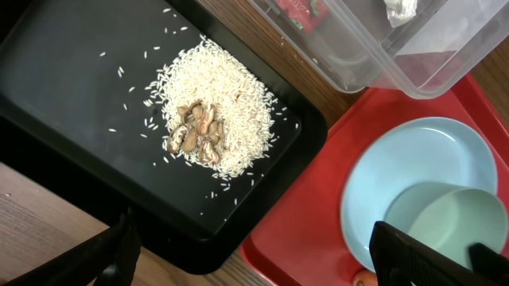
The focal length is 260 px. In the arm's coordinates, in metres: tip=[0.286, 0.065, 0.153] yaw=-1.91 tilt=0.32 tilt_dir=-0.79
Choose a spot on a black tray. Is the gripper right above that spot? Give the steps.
Black tray: at (64, 94)
Going straight down, the gripper lands at: (231, 151)
Error right in the image ≈ -0.144 m
Error up in the image ≈ 0.052 m
Image right, in the arm's axes = (cos(yaw), sin(yaw)) = (cos(-1.91), sin(-1.91)) = (-0.333, -0.943)
Image up, in the arm's axes = (-sin(yaw), cos(yaw)) = (0.943, -0.333)
Move = error right × image right + error up × image up = -0.144 × (-0.333, -0.943) + 0.052 × (0.943, -0.333) = (0.097, 0.118) m
New position = tip + move = (0.286, 0.065) + (0.097, 0.118) = (0.383, 0.183) m
Length of the move = √(0.097² + 0.118²) = 0.153 m
Lined up (within 0.02 m)? 0.153 ≥ 0.02, so no
